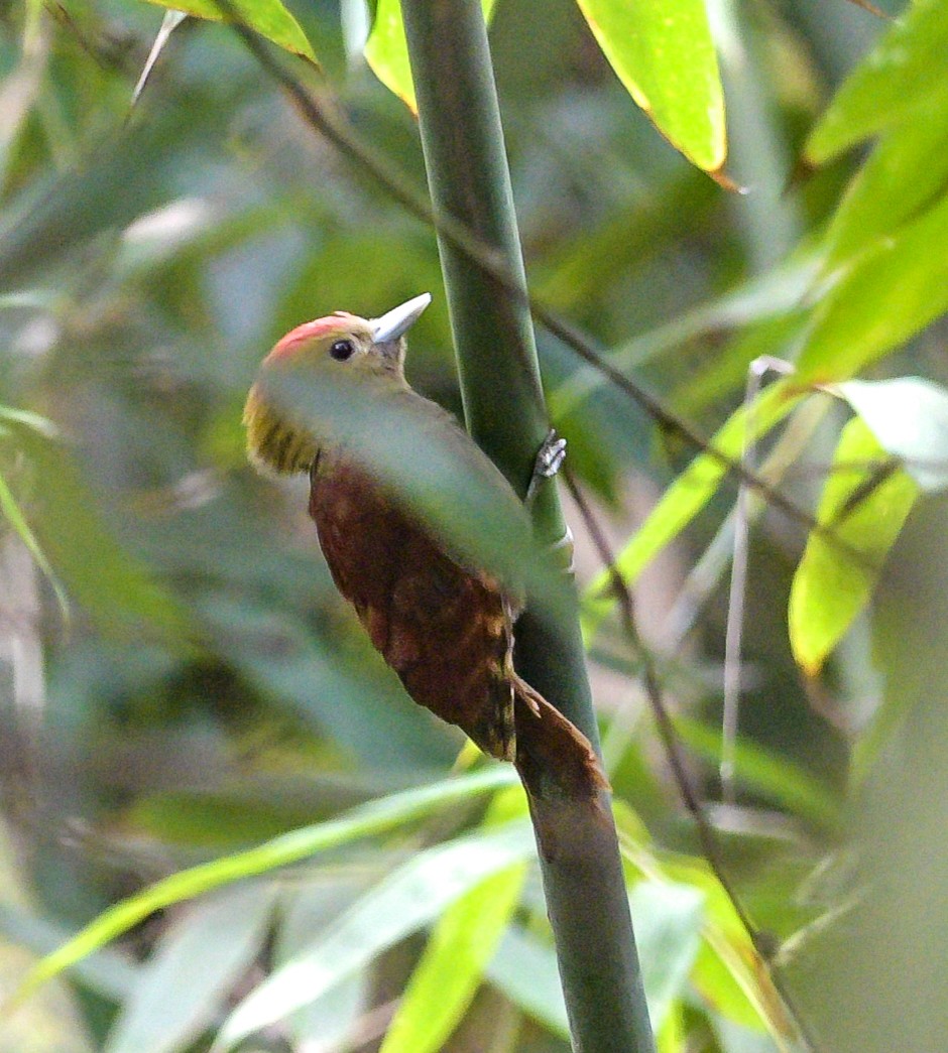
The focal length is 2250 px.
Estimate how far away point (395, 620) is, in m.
0.819
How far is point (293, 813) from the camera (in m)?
1.195
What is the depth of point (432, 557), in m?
0.812
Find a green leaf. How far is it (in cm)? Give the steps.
Location: (262, 863)
Edge pixels: (14, 998), (498, 766)
Size in the image = sqrt((498 - 14)**2 + (998 - 766)**2) = 537 px
Physical size ~ 19.8 cm
Distance = focal length * physical size / size in the image = 2250 * 19.8 / 537 = 83.0 cm
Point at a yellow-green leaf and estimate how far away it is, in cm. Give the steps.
Location: (859, 533)
Edge pixels: (807, 672), (874, 436)
Size in the image = sqrt((874 - 807)**2 + (672 - 436)**2) = 245 px
Physical size ~ 8.0 cm
Distance = focal length * physical size / size in the image = 2250 * 8.0 / 245 = 73.5 cm
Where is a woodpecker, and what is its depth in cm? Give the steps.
Location: (411, 559)
Edge pixels: (299, 327), (543, 791)
Size in the image = sqrt((543 - 299)**2 + (791 - 327)**2) = 524 px
Physical size ~ 18.8 cm
Distance = focal length * physical size / size in the image = 2250 * 18.8 / 524 = 80.7 cm
